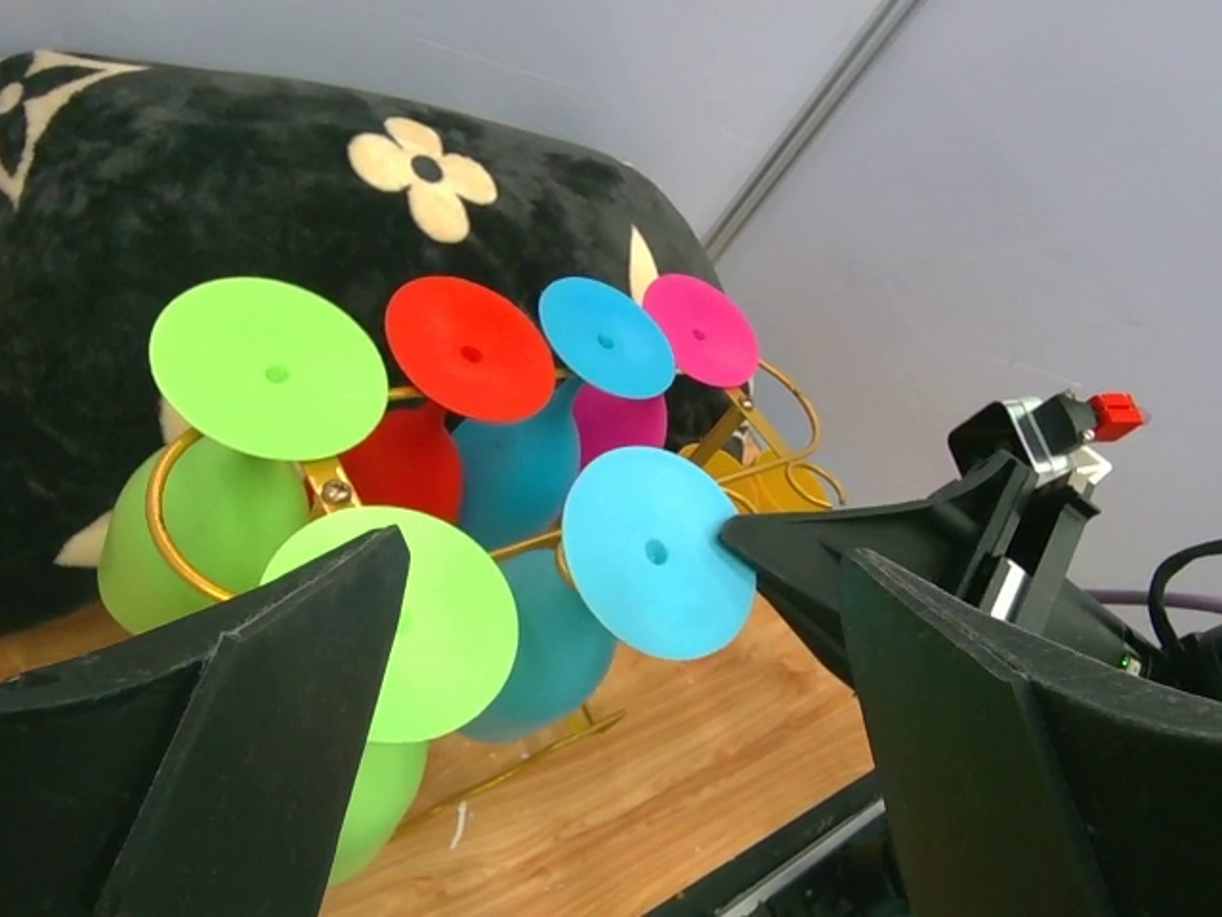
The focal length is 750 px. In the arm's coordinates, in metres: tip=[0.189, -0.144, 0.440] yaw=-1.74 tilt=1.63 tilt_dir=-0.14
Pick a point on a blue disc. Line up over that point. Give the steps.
Blue disc: at (652, 568)
Spot straight below the gripper: (462, 722)
Gap right in the picture ~ 0.046 m
Gap up in the picture ~ 0.055 m
Picture right, in the arm's axes = (cos(yaw), sin(yaw)) = (cos(-1.74), sin(-1.74)) = (-0.168, -0.986)
Picture up, in the arm's axes = (-sin(yaw), cos(yaw)) = (0.986, -0.168)
Move = gap right * picture right + gap up * picture up = 0.046 * (-0.168, -0.986) + 0.055 * (0.986, -0.168) = (0.047, -0.055) m
Target = tip + move = (0.189, -0.144) + (0.047, -0.055) = (0.236, -0.199) m
Distance to move = sqrt(0.047**2 + (-0.055)**2) = 0.072 m
Already lined up (within 0.02 m)? 0.072 >= 0.02, so no
